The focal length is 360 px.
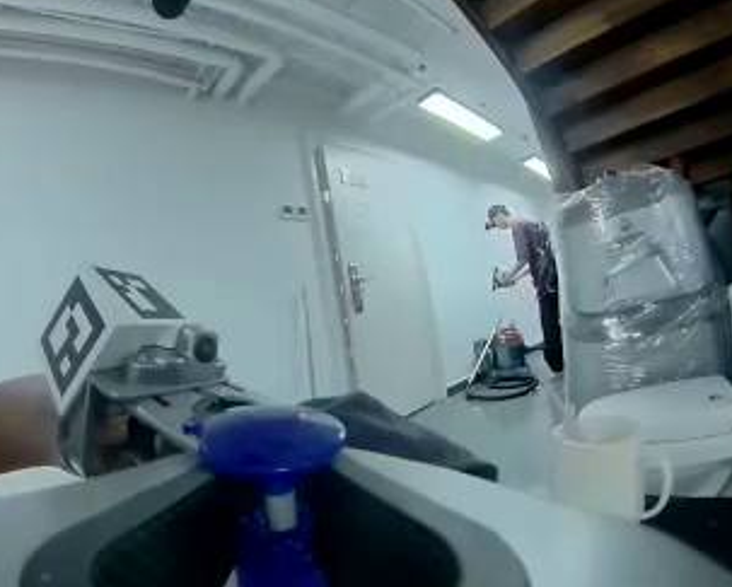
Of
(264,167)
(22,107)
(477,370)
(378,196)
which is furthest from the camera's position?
(477,370)

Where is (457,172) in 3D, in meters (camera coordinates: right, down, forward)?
(0.954, -1.203, 3.634)

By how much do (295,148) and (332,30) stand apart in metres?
0.790

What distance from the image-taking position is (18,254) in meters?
1.155

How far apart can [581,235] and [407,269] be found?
1655 millimetres

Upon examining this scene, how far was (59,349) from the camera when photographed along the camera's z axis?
0.510ft

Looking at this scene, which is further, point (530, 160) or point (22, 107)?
point (530, 160)

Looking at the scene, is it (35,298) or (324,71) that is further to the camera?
(324,71)

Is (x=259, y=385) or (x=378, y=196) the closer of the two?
(x=259, y=385)

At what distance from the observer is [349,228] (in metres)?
2.459

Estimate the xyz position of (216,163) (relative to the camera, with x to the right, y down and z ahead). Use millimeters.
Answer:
(-844, -757, 1900)

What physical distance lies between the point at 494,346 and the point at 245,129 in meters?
2.724

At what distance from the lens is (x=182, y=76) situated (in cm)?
172.7

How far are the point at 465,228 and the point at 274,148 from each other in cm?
204.5

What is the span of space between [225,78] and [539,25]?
5.498ft

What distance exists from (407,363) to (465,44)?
2.287 m

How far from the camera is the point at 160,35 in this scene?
1448 millimetres

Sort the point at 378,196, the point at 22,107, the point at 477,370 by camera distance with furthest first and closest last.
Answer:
1. the point at 477,370
2. the point at 378,196
3. the point at 22,107

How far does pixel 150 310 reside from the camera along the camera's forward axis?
189 mm

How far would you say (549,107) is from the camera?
68.36 inches

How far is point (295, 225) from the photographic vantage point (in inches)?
86.90

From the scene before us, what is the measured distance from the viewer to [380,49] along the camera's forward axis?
6.827ft

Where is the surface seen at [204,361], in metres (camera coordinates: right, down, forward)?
(-0.099, 0.044, 0.211)
